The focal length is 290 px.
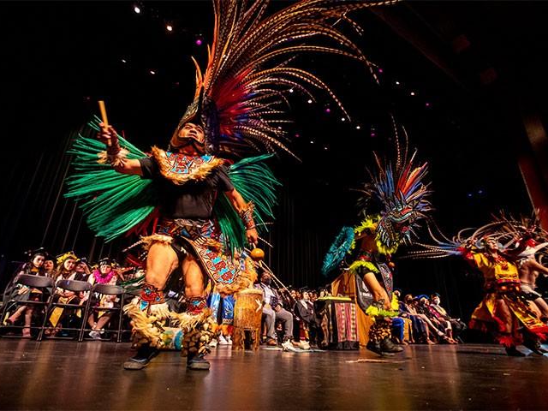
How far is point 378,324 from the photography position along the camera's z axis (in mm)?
3493

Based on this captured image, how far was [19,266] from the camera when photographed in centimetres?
670

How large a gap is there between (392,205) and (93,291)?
197 inches

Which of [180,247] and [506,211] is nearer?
[180,247]

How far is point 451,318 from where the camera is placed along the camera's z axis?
1007 cm

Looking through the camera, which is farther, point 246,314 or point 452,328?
point 452,328

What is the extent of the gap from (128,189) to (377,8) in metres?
6.43

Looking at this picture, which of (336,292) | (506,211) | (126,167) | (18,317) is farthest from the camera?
(506,211)

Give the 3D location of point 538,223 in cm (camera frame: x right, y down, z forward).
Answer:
(398, 28, 450)

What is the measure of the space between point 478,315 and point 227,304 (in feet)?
15.9

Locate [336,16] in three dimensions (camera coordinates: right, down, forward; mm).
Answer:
(563, -1703, 2642)

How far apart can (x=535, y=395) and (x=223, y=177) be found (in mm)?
2057

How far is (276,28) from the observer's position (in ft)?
8.45

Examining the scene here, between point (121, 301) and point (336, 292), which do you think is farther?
point (336, 292)

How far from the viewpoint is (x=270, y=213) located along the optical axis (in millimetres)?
2515

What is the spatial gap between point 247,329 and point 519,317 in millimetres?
3851

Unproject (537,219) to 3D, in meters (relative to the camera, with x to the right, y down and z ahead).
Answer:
(3.93, 0.21, 4.45)

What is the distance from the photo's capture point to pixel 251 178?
8.55 feet

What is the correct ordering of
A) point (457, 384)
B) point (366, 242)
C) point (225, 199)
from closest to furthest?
point (457, 384) → point (225, 199) → point (366, 242)

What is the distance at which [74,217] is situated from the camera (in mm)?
8033

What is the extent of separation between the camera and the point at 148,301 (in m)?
1.79

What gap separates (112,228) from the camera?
84.6 inches

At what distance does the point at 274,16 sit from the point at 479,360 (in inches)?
156
